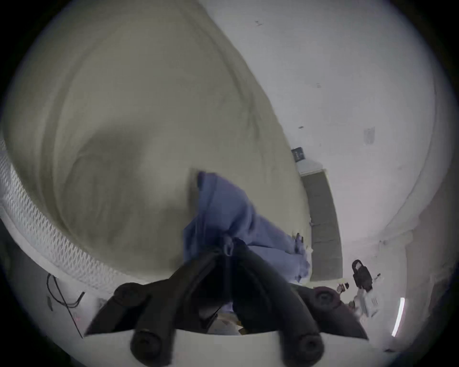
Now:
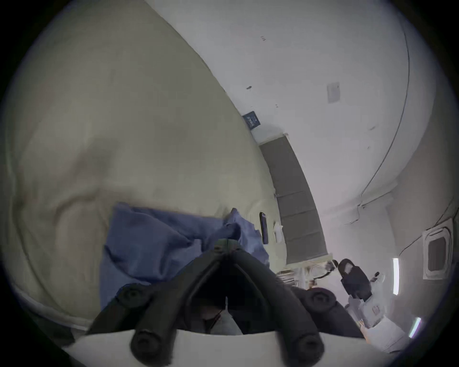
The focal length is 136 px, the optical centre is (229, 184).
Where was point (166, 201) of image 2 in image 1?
[280, 226]
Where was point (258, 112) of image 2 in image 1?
[304, 148]
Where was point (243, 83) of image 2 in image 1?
[297, 122]
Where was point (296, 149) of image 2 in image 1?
[331, 182]
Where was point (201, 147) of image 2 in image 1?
[285, 192]
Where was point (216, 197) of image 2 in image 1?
[289, 224]
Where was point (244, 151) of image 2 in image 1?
[296, 187]
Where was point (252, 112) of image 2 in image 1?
[300, 148]
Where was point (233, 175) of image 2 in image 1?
[293, 208]
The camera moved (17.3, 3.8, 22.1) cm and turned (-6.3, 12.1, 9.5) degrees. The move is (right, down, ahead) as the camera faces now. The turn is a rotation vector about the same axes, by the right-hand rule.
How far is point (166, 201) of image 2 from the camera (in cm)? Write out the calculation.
In image 1: (280, 226)
Lens distortion: too large to triangulate
Estimated depth ≈ 18.3 cm
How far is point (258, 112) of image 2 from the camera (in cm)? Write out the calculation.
In image 1: (304, 148)
Lens distortion: too large to triangulate
Estimated depth ≈ 113.6 cm
